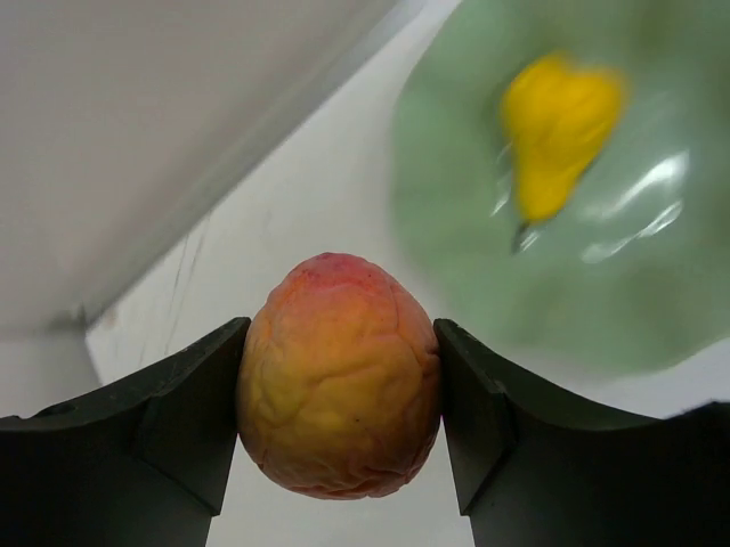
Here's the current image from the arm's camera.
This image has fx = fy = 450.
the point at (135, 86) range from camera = 28.5 cm
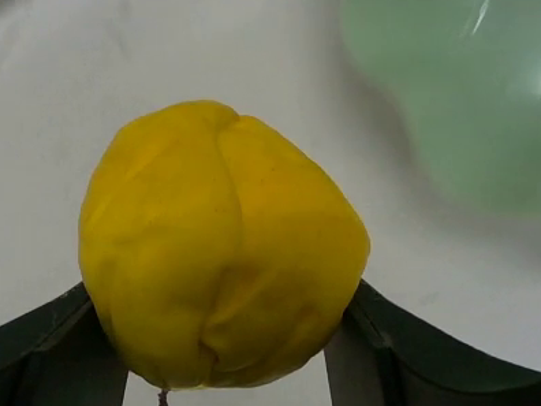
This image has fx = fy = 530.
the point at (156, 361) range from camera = 9.9 cm
